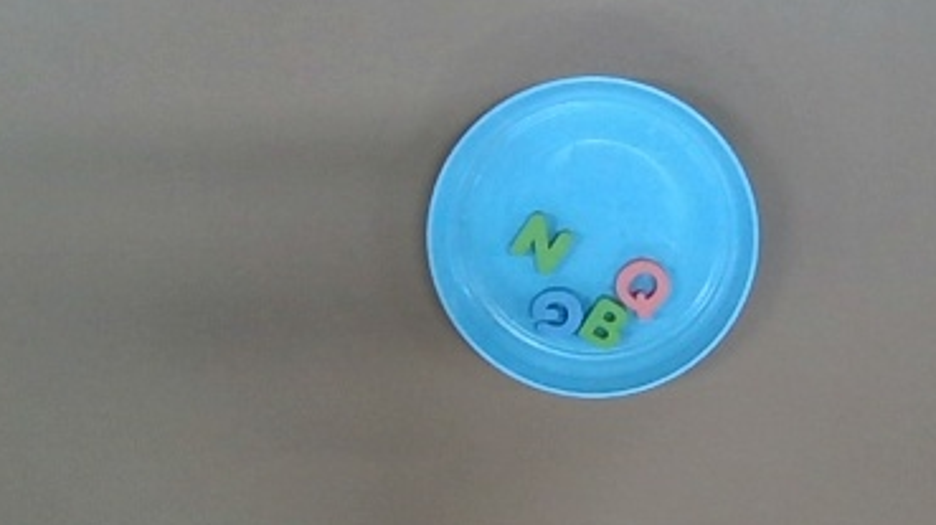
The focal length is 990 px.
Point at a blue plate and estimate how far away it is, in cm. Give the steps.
Position in the image: (592, 221)
Endpoints: (427, 237), (757, 237)
Size in pixels = 757 - 427 = 330 px
Physical size: about 19.8 cm
Depth = focal length * physical size / size in pixels = 990 * 19.8 / 330 = 59.4 cm
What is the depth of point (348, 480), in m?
0.656
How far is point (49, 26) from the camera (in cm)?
58.5
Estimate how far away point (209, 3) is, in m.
0.581
